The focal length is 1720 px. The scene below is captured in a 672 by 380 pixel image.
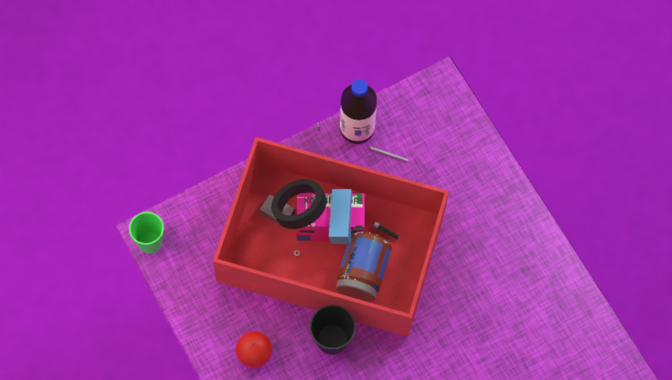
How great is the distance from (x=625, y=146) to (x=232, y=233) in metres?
1.27

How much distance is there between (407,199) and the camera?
3311mm

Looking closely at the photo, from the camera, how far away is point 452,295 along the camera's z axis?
10.762 feet

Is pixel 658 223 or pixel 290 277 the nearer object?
pixel 290 277

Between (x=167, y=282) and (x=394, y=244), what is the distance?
43.9cm

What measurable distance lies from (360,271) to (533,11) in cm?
130.8

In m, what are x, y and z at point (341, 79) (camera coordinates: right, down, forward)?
(0.014, -0.270, 4.207)

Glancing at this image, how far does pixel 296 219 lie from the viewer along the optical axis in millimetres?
3180

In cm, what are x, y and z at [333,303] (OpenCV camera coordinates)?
(-0.5, 21.1, 319.6)

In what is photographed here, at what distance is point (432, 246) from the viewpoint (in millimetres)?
3189

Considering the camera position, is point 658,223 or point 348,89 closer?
point 348,89

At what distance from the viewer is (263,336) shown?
3.19 metres

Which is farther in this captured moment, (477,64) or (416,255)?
(477,64)

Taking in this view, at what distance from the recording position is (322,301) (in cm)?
320.3

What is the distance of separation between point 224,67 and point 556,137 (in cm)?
82.4

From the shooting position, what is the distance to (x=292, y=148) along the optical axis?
3257 millimetres

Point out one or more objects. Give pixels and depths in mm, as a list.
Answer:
- block (341,216): 3230 mm

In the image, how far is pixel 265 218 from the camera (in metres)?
3.33
